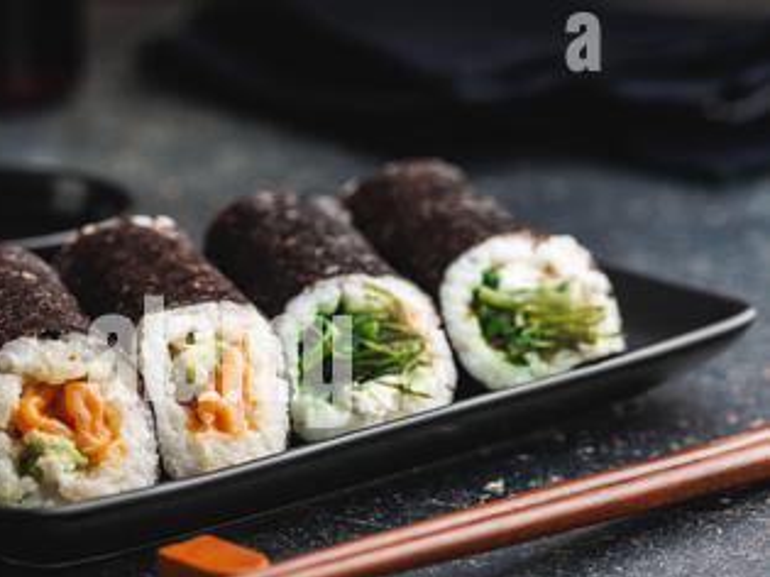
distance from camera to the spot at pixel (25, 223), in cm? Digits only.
70.9
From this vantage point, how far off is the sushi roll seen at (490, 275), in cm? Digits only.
60.2
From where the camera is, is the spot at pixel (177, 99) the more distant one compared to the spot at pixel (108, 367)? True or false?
True.
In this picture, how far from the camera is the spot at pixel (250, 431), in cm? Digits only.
54.8
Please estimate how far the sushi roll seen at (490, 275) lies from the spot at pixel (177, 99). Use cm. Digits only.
37.0
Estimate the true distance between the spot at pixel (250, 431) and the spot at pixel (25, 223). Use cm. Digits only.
17.9
